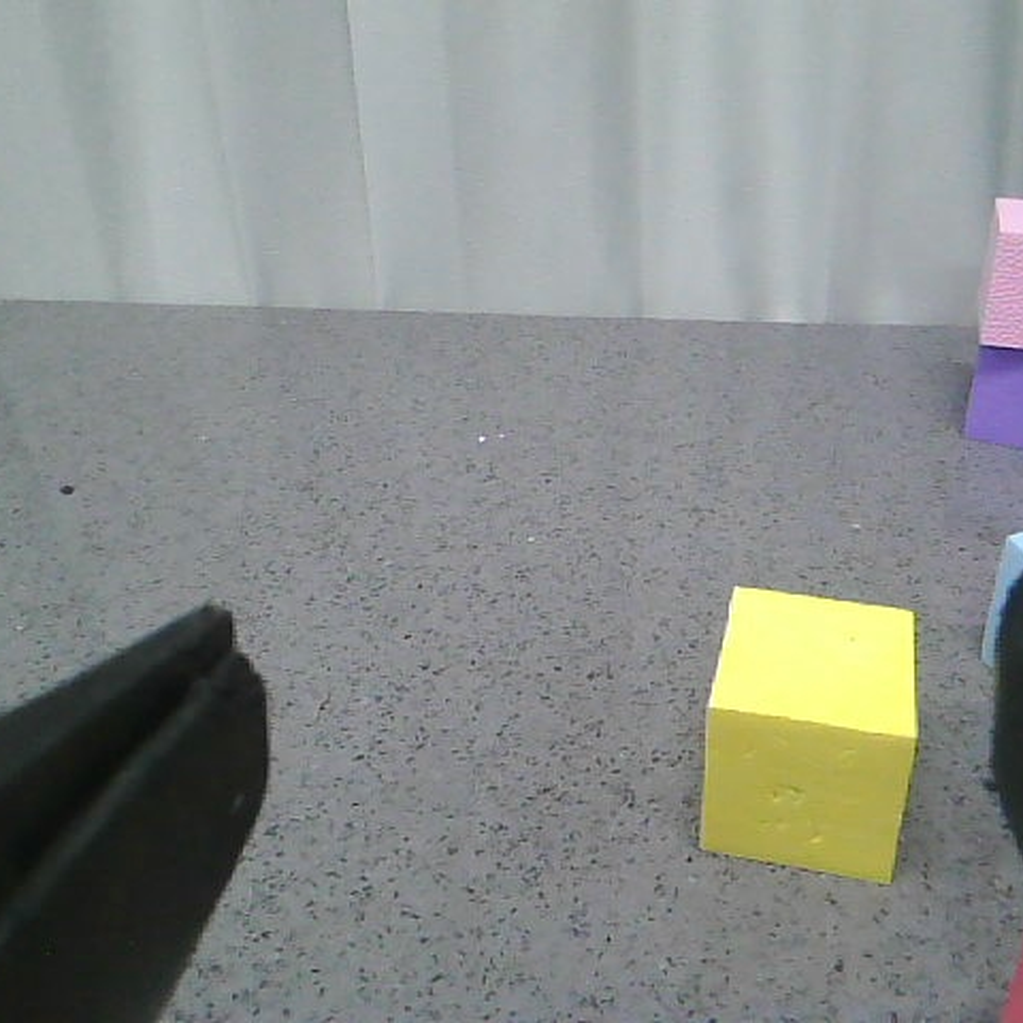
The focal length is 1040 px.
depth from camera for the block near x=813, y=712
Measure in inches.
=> 11.9 in.
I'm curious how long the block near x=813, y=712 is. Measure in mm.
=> 83 mm.
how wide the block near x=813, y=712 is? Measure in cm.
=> 5.9 cm.
